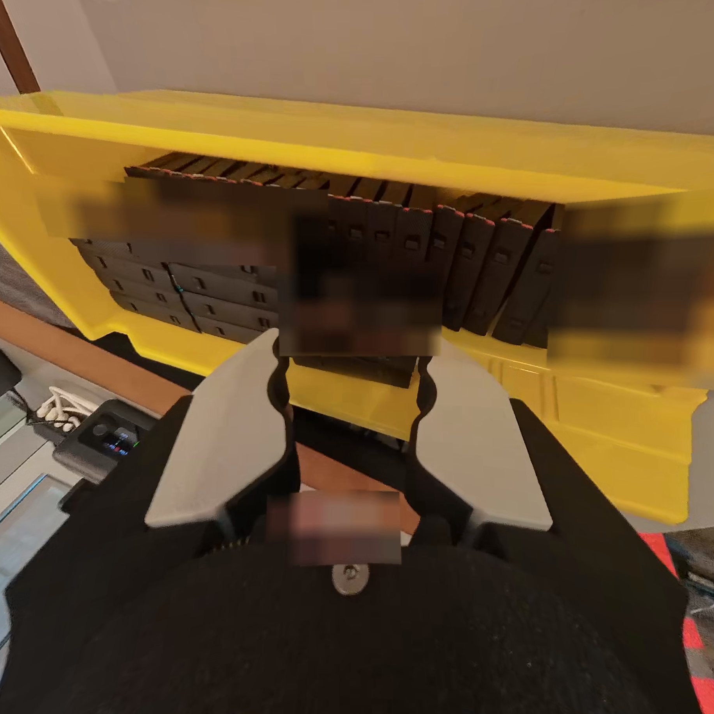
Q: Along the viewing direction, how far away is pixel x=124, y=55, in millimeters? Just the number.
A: 160
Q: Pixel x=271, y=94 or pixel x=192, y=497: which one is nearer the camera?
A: pixel x=192, y=497
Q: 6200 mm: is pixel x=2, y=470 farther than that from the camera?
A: no
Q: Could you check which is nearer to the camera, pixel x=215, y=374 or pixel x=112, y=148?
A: pixel x=215, y=374
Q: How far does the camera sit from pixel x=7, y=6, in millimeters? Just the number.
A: 162
